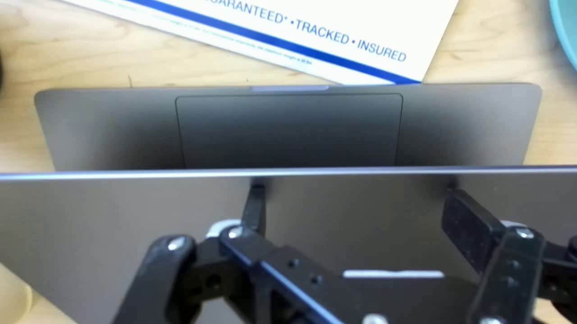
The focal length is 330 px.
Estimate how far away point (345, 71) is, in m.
0.239
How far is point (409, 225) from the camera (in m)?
0.170
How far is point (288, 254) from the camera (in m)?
0.096
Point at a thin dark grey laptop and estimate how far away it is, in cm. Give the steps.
Location: (307, 126)
Endpoints: (43, 130), (533, 123)
Size in the image = √((533 - 43)² + (130 - 123)²) = 490 px
Actual size ≈ 35.9 cm
Depth = focal length · actual size / size in the image = 330 · 35.9 / 490 = 24.2 cm
